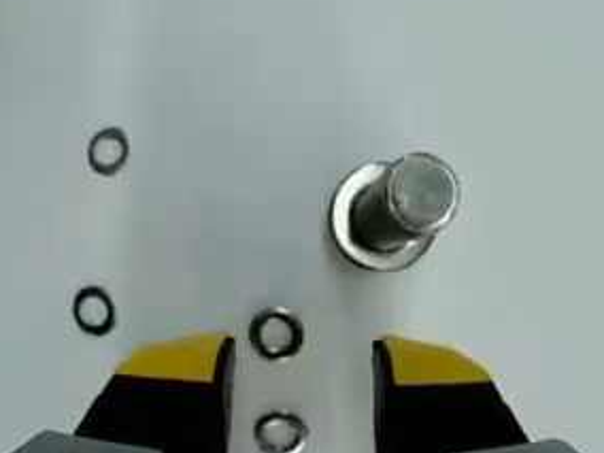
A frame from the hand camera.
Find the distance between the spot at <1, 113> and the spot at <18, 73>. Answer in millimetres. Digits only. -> 21
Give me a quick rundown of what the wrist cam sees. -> A silvery metal bolt stands on end to the right, with its wider base down. Four small metal rings that look like washers lie to its left and below it. The gripper's two yellow and black fingers are open at the bottom of the view.
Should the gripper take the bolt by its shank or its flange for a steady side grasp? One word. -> Shank
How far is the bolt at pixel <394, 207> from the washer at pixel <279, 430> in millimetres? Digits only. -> 102
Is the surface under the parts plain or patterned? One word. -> Plain
